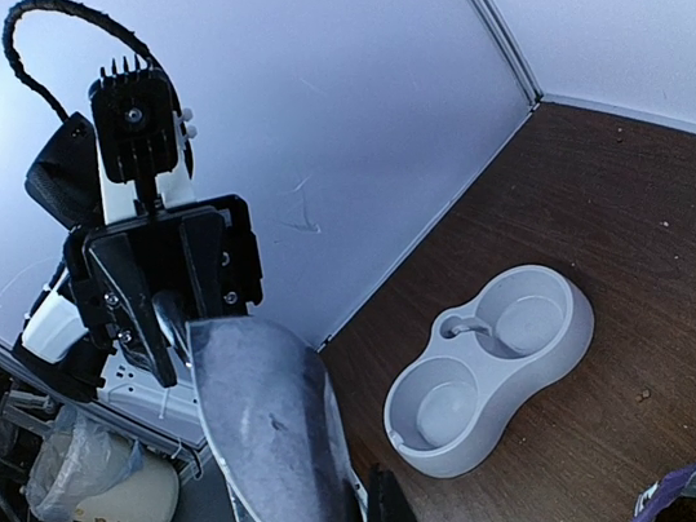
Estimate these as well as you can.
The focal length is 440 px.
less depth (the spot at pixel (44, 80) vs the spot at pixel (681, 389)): spot at pixel (681, 389)
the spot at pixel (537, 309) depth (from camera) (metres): 0.52
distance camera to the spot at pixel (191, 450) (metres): 0.79
